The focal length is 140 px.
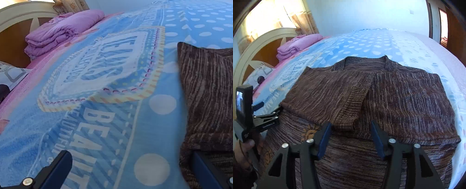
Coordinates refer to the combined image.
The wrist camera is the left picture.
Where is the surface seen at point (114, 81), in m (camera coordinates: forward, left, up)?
(0.209, 0.003, 0.020)

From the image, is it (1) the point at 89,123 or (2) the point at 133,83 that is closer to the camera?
(1) the point at 89,123

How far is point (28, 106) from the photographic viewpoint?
0.29 meters

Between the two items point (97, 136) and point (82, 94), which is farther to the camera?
point (82, 94)

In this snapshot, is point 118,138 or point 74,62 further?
point 74,62

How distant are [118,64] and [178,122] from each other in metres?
0.17

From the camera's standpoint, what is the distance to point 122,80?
21.0cm

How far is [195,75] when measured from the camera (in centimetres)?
14.8

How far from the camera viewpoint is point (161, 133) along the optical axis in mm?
122

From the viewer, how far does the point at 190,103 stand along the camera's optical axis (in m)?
0.12

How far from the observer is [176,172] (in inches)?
3.53

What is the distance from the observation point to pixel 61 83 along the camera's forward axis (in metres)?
0.31

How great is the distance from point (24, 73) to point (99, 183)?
2.121 ft

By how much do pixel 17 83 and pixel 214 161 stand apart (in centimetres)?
69.7

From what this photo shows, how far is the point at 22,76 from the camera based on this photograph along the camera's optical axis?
1.795 ft

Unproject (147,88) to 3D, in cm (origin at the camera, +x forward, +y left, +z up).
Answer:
(17.8, -4.0, 0.9)

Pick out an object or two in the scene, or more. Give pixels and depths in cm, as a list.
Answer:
- folded pink quilt (59, 33): 76.6 cm
- blue dotted blanket (110, 138): 14.1 cm
